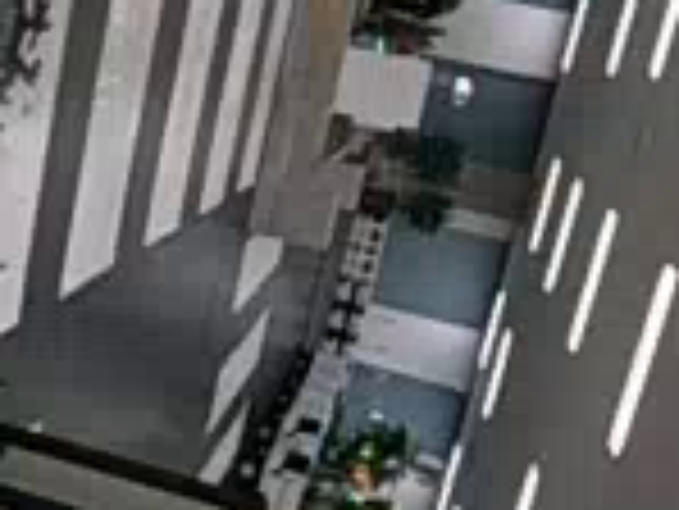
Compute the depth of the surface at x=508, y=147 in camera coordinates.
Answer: Roughly 14.59 metres.
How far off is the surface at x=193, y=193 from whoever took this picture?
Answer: 4.89 metres.
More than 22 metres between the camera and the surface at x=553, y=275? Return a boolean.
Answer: false
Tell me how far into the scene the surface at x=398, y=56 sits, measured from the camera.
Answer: 8.92 metres.
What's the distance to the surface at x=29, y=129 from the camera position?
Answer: It's about 2.67 metres away.
